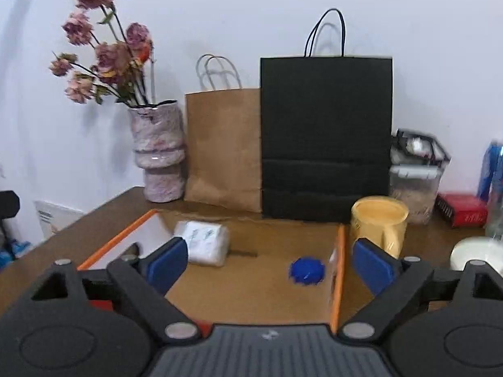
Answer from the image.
In terms of the image's left and right, which way does the box near column 254, row 284 go to reach the white bowl near column 480, row 249?
right

In the wrist camera image, does the box near column 254, row 284 need to be moved right or left to be at the jar near column 413, row 192?
right

Which is it for the jar near column 413, row 192 to reach the white bowl near column 480, row 249: farther from the camera, or closer to it?
closer

Can you tell me if the blue lid near column 306, row 271 is narrow enough for a gripper that opens to 10cm?
Yep

The blue lid near column 306, row 271 is fixed in place; which horizontal direction should the jar near column 413, row 192 be shifted to reach it?
left

In this photo, which way must the blue lid near column 306, row 271 travel vertically to reach the jar near column 413, row 192: up or down?
up

